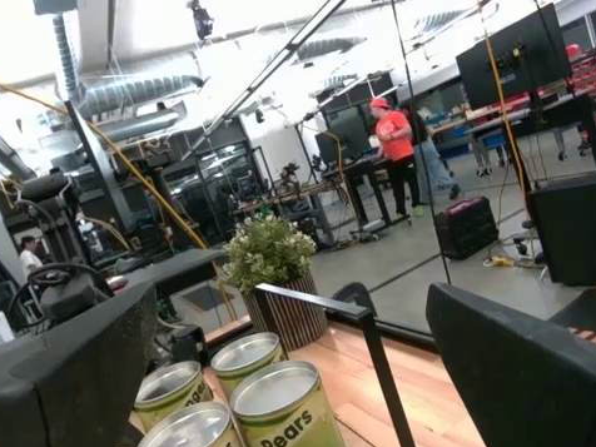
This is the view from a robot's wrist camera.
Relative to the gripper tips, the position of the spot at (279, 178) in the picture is higher.
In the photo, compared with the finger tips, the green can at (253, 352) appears lower.
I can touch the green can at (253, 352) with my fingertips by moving 2 cm left, 19 cm down and 22 cm forward.
